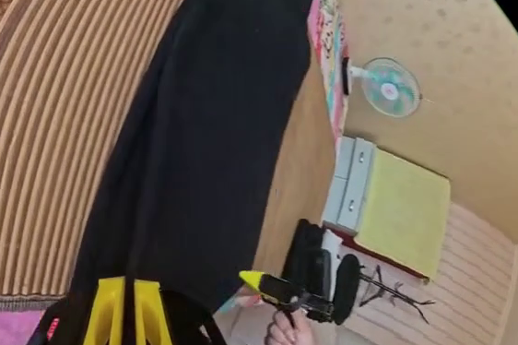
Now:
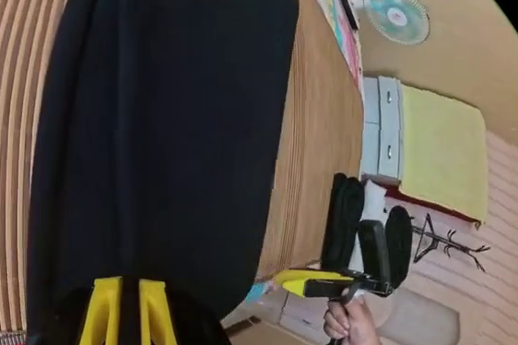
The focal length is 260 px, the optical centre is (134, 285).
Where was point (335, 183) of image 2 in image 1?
[299, 227]
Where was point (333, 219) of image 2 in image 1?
[292, 255]
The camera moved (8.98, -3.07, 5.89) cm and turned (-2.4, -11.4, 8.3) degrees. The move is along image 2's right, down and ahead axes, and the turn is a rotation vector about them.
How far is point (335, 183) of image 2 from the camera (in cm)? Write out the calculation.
In image 1: (299, 227)
Lens distortion: too large to triangulate
Depth by eye ≈ 60.4 cm
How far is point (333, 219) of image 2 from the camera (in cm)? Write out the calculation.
In image 1: (292, 255)
Lens distortion: too large to triangulate
Depth by eye ≈ 62.9 cm
